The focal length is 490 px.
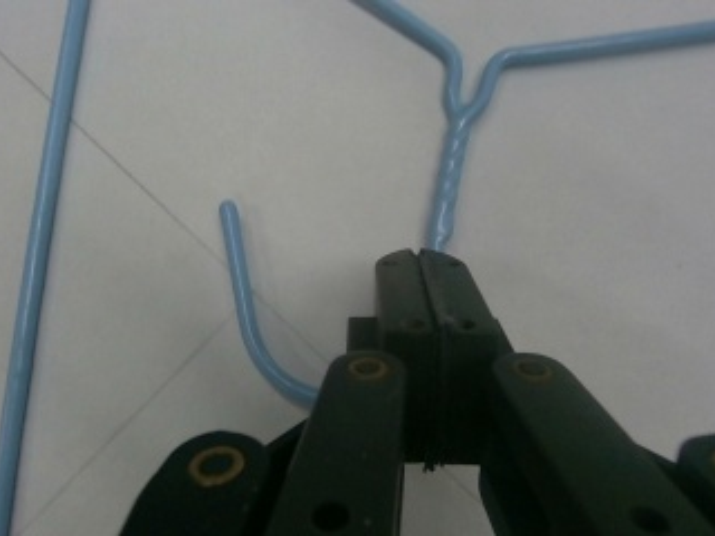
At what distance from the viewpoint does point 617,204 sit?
0.126 m

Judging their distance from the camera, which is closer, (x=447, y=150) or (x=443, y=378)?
(x=443, y=378)

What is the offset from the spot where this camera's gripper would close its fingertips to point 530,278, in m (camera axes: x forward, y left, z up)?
(0.011, -0.032, 0.004)

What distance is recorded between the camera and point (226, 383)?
0.397ft

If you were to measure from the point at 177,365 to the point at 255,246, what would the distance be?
0.116 feet

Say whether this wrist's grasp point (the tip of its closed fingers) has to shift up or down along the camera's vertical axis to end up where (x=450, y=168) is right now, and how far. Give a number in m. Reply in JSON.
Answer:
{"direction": "up", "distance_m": 0.033}

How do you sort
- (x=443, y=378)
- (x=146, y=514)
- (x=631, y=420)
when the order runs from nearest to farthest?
(x=146, y=514) < (x=443, y=378) < (x=631, y=420)

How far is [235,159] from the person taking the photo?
13.2cm

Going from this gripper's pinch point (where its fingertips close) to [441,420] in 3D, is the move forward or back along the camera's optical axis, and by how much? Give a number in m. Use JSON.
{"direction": "back", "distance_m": 0.037}

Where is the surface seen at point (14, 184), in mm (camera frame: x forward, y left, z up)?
(133, 92, 23)

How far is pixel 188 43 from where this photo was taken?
0.138 metres

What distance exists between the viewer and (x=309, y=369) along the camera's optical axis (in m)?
0.121

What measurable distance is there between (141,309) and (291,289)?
0.126ft

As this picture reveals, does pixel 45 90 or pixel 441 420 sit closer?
pixel 441 420

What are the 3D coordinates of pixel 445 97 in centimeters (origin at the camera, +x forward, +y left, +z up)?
(13.2, -2.4, 4.7)

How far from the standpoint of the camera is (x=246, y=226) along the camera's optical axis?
128mm

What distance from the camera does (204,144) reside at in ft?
0.435

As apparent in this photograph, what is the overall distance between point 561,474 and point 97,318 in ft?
0.379

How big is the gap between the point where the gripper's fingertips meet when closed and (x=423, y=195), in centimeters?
3.1

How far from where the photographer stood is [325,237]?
12.7cm

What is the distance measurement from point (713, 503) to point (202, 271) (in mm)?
112

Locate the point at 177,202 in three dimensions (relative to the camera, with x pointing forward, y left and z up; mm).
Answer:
(130, 48, 17)

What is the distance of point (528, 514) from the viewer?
5.9 cm

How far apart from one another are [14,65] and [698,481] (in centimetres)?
17.9

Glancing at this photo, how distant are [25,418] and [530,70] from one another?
160mm

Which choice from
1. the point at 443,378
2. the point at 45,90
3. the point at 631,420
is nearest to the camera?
the point at 443,378
